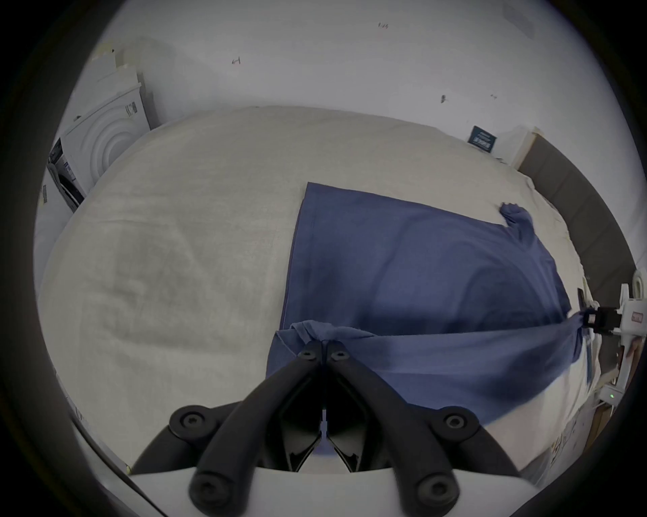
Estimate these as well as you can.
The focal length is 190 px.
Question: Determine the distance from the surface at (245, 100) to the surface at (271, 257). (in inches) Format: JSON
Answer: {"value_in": 38.5}

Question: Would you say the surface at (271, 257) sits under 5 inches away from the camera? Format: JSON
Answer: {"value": false}

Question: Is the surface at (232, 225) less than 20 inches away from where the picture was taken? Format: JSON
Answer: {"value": true}

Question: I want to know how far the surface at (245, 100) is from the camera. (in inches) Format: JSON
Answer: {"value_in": 26.8}

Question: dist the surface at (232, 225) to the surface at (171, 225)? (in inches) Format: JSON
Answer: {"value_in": 4.5}

